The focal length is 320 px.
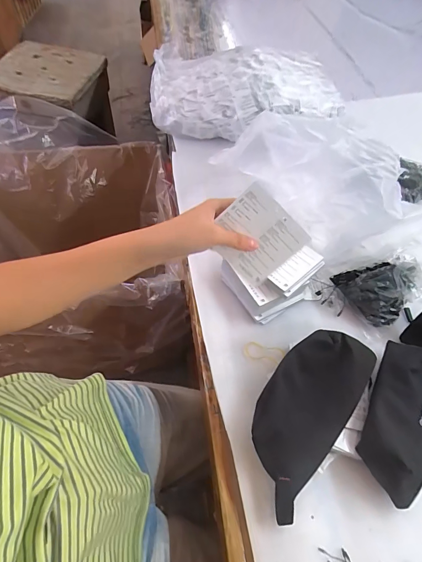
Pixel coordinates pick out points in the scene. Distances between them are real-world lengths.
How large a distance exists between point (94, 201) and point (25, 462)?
807 mm

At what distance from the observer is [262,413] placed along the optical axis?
357 millimetres

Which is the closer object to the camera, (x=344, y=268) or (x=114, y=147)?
(x=344, y=268)

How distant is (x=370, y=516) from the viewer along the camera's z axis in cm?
36.0

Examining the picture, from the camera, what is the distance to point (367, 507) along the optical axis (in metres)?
0.364

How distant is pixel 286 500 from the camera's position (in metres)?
0.334

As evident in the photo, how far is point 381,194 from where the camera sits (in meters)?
0.415

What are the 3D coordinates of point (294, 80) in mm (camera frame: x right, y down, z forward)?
(175, -420, 669)

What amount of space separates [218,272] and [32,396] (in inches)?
11.44

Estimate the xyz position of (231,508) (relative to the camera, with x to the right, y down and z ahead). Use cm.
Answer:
(2.3, 25.5, 35.8)

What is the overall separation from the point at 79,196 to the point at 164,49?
17.51 inches

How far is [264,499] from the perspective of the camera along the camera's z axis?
352mm

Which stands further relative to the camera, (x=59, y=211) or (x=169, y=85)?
(x=59, y=211)

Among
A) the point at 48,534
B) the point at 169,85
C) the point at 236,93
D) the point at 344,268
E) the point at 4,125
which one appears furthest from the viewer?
the point at 4,125

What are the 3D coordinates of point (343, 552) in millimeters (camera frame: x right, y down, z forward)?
(140, 287, 337)

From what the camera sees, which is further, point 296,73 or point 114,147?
point 114,147

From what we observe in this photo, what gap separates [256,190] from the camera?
33.6 cm

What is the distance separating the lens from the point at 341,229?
463mm

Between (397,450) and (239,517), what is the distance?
185mm

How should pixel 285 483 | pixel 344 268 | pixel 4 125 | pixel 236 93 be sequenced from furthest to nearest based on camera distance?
pixel 4 125 → pixel 236 93 → pixel 344 268 → pixel 285 483

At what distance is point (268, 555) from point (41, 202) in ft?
3.046

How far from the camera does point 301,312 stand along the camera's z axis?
489mm

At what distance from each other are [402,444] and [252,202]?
0.993 feet
